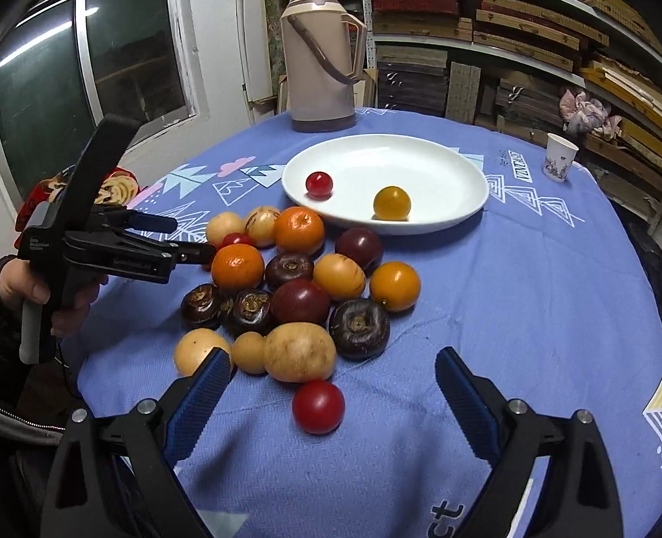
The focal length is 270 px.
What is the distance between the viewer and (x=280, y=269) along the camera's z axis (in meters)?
0.218

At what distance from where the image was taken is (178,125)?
1.138 metres

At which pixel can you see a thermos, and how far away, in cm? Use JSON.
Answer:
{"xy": [321, 63], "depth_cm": 43.4}

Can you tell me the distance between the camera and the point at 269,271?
218 millimetres

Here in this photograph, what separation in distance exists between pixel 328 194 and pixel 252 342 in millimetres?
215

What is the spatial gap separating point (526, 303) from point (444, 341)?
95mm

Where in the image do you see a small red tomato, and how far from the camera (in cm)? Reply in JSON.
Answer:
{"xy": [319, 184], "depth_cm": 30.1}

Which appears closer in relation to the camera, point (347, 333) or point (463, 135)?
point (347, 333)

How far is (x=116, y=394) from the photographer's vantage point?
0.505 ft

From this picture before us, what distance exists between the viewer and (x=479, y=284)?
0.215 m

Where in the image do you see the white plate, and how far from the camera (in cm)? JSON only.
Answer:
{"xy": [446, 173], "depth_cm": 34.4}

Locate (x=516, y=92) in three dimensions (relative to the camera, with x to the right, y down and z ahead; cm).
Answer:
(91.3, -88.7, 87.8)

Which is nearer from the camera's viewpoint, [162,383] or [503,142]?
[162,383]

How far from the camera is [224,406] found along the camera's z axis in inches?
6.08

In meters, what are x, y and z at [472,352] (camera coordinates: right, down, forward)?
(0.103, 0.060, 0.171)

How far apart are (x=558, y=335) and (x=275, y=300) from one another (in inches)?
9.30

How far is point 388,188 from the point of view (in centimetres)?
25.5

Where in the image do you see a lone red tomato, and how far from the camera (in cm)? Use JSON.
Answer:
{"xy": [318, 406], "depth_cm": 13.2}

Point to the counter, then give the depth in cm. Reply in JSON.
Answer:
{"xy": [534, 296], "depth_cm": 19.8}

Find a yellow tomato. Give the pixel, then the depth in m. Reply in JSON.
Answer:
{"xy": [392, 202], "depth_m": 0.250}

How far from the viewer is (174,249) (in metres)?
0.174

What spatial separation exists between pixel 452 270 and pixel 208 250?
21.7 cm

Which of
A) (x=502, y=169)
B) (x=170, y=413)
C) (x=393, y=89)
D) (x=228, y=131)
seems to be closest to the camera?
(x=170, y=413)
